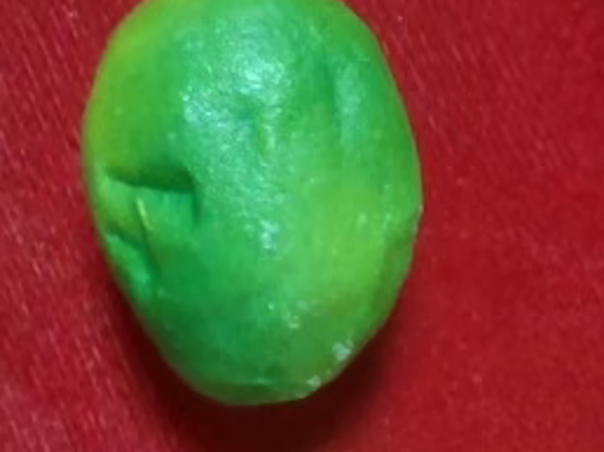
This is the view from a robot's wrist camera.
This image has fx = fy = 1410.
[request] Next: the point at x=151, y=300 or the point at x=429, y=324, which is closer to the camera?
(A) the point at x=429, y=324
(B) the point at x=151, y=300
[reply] B
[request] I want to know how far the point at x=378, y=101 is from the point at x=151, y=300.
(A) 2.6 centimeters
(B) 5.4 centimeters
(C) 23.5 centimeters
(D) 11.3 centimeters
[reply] B
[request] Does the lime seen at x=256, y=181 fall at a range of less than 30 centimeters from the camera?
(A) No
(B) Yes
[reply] B
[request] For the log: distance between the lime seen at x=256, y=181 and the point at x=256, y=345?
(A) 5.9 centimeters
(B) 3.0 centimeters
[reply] B
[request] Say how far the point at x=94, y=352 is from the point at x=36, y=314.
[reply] 1.5 centimeters
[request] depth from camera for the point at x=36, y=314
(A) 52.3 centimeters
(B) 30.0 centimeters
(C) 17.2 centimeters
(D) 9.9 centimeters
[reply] B
